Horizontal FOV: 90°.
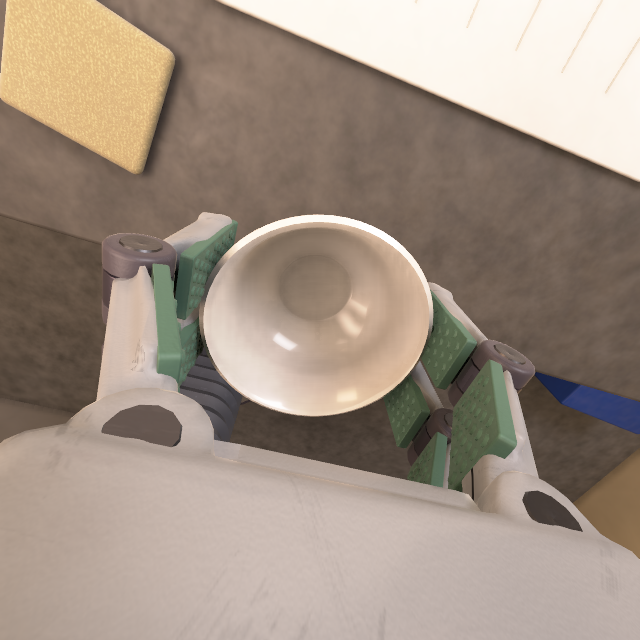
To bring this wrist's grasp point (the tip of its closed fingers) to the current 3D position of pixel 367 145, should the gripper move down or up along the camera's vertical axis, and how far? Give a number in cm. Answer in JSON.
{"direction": "up", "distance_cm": 24.4}

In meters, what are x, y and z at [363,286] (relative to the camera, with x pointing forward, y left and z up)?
(0.139, -0.019, 0.015)

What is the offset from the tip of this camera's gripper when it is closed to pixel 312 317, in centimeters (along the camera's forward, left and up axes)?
(2.1, 0.1, 0.1)

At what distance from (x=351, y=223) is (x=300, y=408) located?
0.075 meters

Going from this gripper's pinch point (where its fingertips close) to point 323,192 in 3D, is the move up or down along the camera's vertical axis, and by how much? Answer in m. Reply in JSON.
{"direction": "up", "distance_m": 0.190}

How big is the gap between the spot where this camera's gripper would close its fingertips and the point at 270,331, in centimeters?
2.6

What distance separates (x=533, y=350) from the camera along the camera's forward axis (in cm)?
62.0

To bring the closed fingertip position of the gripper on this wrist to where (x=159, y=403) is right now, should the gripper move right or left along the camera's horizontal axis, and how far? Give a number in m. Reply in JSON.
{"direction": "left", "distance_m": 0.018}

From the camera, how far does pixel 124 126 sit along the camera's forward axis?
1.368 feet

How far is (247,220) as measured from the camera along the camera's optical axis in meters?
0.496

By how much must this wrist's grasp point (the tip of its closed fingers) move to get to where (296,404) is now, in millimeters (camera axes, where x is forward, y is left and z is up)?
(0, 7, -35)

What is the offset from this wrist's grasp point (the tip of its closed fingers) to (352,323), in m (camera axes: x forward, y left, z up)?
(0.018, -0.017, -0.002)

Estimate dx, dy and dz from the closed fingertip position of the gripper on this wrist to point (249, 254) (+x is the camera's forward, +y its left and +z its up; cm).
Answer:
(-1.6, 2.3, 2.3)

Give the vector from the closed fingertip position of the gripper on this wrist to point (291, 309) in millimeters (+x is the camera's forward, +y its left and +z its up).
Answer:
(18, 11, 4)

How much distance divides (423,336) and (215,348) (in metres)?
0.073

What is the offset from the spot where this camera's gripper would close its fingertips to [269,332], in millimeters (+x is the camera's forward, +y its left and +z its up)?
(15, 21, -6)

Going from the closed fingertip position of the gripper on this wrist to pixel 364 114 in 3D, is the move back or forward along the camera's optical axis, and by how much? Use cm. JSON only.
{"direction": "forward", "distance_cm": 30.0}

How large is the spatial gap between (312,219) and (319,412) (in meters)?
0.076

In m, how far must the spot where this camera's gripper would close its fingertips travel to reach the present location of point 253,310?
0.028

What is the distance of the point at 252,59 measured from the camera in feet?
1.312
